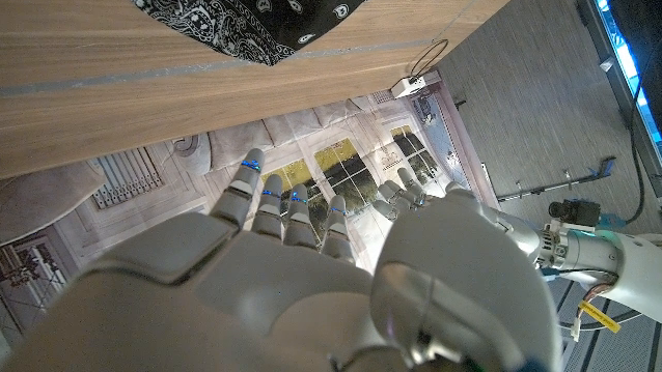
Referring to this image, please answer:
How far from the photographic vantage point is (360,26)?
0.527 meters

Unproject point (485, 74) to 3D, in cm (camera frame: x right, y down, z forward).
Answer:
(122.3, -82.0, 184.0)

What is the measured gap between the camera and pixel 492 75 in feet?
5.909

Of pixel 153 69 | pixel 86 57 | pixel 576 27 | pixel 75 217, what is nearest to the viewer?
pixel 86 57

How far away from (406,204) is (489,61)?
2059 mm

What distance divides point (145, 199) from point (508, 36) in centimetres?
228.4

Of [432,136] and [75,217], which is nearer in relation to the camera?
[75,217]

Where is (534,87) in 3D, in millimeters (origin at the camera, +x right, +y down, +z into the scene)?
(1436, -640, 1624)

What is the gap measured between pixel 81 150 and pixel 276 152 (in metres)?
0.426

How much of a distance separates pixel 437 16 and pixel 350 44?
0.273 metres

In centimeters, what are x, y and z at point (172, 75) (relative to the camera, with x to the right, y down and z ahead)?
(-28.0, -18.1, 41.9)

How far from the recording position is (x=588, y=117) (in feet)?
4.802

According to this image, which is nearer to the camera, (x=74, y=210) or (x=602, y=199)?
(x=74, y=210)

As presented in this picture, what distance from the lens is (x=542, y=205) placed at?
5.749 ft

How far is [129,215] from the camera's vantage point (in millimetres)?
568

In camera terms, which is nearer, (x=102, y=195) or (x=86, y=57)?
(x=86, y=57)

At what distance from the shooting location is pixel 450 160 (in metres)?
1.107

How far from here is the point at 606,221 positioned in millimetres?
262

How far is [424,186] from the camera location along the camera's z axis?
88.9 cm

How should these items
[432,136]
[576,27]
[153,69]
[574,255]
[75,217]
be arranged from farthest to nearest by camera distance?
[576,27] > [432,136] > [75,217] > [153,69] > [574,255]

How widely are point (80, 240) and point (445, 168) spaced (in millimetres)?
1223

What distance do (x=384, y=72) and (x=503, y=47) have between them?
150.2cm

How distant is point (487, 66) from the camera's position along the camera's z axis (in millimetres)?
1816
